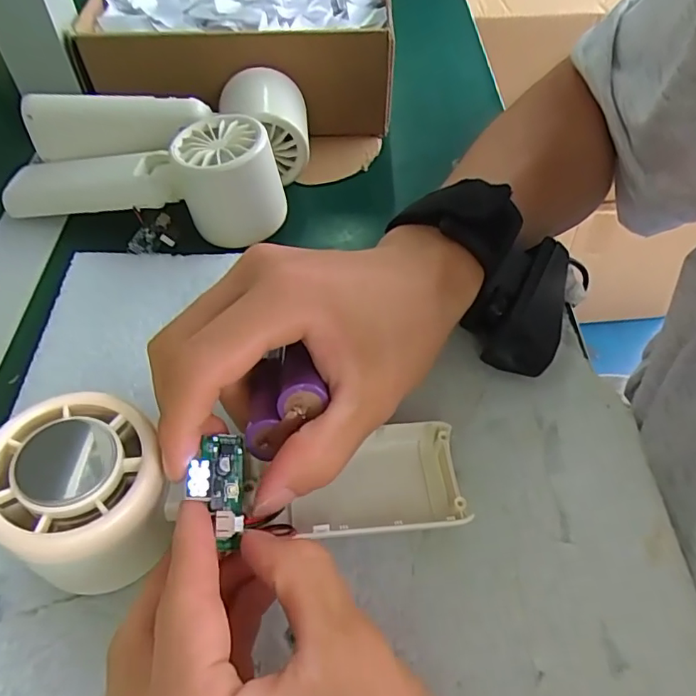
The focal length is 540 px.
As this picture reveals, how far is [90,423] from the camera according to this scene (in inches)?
7.13

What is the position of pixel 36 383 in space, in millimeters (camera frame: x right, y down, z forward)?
(-146, 17, 251)

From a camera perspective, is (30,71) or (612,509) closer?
(612,509)

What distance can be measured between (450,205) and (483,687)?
7.16 inches

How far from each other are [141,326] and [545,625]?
22.3cm

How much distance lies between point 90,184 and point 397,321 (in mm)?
227

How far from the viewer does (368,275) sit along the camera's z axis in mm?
192

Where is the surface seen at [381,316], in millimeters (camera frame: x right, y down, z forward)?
(12, -11, 184)

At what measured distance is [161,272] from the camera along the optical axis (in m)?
0.296

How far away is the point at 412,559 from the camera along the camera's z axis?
21.0 cm

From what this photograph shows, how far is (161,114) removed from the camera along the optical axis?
1.063ft

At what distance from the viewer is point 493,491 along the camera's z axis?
22.5 centimetres

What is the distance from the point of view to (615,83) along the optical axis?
11.32 inches

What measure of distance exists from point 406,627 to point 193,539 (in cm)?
9.0

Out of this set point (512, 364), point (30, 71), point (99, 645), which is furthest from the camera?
point (30, 71)

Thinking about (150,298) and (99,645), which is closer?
(99,645)

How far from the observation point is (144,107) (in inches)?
12.69

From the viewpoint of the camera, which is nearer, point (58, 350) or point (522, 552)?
point (522, 552)

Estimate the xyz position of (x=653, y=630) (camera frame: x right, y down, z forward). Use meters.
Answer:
(0.111, 0.102, 0.195)

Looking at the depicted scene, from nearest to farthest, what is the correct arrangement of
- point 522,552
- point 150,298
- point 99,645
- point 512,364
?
point 99,645, point 522,552, point 512,364, point 150,298

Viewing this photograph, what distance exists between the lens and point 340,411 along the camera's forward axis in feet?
0.594

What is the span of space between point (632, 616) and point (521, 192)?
0.653 feet

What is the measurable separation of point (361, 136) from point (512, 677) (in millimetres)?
334
